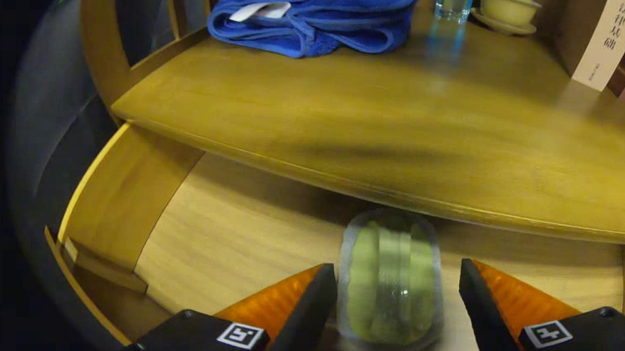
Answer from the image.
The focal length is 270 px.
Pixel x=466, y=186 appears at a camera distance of 104 millimeters.
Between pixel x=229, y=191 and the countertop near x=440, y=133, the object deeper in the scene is pixel x=229, y=191.
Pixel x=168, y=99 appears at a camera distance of 188 millimeters.
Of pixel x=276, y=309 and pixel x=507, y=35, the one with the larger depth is pixel x=507, y=35.
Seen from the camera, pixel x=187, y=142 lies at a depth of 160 millimeters.
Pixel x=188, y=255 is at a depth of 234 millimeters.
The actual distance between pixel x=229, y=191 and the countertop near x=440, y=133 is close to 209 millimeters.
